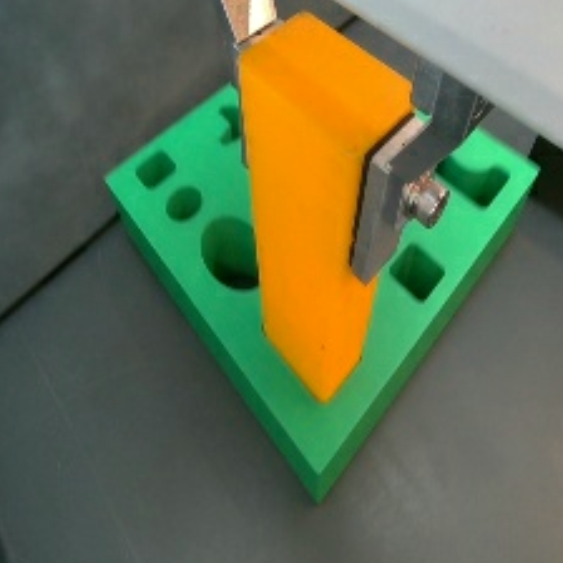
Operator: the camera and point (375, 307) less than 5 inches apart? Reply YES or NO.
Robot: NO
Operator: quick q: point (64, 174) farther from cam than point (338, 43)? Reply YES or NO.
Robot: YES
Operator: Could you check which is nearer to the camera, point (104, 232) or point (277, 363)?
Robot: point (277, 363)
